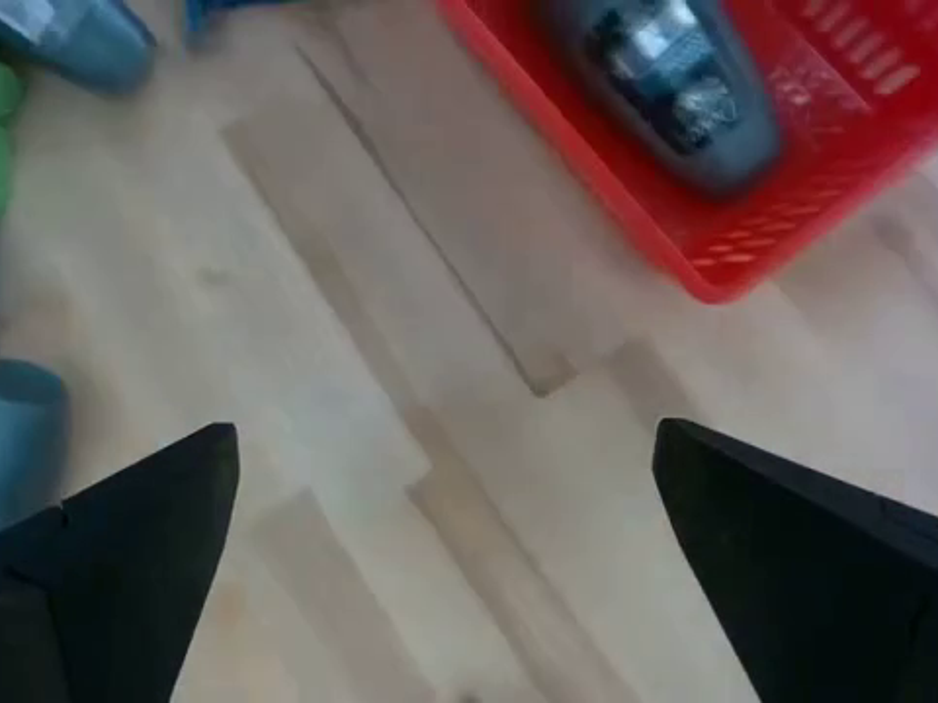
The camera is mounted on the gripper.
Quick one: lateral offset from the jaws to the grey bottle at (669, 79), in cm? A rough figure will do.
Answer: Right 7 centimeters.
by how far is the grey bottle at (669, 79) above or below the gripper axis in the wrist cam image
Use cm. A rough figure will do.
Answer: Up 7 centimeters.
What's the z-distance of the grey bottle at (669, 79) from the camera, in cm? A rough figure will do.
Answer: 19 centimeters.
